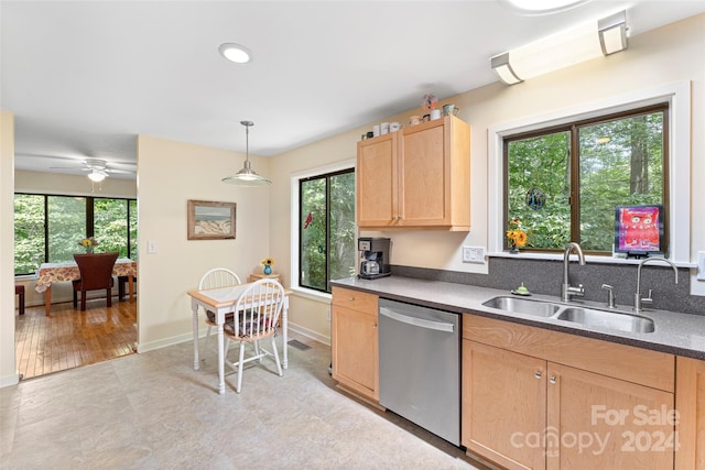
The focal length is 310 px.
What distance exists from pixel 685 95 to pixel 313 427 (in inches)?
110

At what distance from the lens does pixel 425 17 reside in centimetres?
152

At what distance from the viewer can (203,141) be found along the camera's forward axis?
361 centimetres

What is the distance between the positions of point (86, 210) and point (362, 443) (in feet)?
21.6

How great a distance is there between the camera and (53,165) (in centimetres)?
480

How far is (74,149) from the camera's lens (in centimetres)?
387

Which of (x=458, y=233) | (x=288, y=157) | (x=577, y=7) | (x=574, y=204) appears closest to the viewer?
(x=577, y=7)

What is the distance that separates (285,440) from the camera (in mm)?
1931

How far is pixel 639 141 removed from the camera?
1.76 metres

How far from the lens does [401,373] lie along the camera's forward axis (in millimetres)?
2023

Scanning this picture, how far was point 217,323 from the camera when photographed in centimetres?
250

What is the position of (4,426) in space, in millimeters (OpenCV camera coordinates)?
(-2310, 1274, 2055)

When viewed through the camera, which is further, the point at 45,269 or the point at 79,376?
the point at 45,269

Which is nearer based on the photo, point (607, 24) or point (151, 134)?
point (607, 24)

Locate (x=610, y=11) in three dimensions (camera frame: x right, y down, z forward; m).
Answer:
(1.23, -1.07, 1.48)

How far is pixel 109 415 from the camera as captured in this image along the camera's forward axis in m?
2.18

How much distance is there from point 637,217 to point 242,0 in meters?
2.29

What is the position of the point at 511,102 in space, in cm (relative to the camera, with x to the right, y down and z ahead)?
(109, -91, 212)

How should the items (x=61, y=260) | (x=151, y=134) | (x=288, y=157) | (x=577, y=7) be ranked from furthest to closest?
(x=61, y=260)
(x=288, y=157)
(x=151, y=134)
(x=577, y=7)

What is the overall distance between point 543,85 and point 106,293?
725 centimetres

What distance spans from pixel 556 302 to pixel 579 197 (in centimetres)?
69

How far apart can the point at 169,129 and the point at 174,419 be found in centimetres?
265

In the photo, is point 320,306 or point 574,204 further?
point 320,306
